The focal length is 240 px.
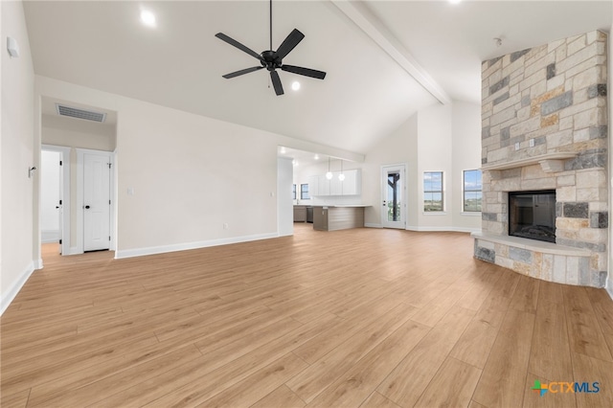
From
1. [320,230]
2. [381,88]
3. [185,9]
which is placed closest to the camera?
[185,9]

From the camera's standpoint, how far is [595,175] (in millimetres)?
2701

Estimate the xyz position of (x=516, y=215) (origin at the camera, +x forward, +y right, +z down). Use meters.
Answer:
(3.82, 3.37, 0.19)

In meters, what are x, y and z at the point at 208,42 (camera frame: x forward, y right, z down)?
(3.74, -1.54, -2.53)

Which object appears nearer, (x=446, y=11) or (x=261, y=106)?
(x=446, y=11)

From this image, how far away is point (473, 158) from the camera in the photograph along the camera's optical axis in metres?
7.01

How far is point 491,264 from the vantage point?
11.7ft

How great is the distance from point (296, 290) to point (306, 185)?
936 cm

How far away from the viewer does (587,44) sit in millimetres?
2779

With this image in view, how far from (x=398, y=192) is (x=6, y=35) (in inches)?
343

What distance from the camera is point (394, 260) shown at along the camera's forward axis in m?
3.81

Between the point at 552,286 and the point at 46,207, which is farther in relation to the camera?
the point at 46,207

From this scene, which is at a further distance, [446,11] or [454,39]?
[454,39]

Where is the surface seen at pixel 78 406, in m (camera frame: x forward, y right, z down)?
(1.11, -1.06, 0.94)

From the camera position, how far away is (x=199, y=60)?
3998mm

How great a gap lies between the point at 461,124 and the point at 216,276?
25.8ft

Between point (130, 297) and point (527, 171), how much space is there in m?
5.28

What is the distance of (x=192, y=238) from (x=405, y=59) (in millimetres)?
5779

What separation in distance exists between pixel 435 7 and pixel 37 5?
5.06 metres

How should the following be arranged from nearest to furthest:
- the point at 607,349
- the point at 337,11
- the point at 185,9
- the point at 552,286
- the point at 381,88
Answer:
the point at 607,349, the point at 552,286, the point at 185,9, the point at 337,11, the point at 381,88

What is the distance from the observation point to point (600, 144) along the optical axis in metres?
2.68

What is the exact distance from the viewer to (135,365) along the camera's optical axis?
1391 millimetres

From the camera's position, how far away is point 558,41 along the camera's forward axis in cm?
307
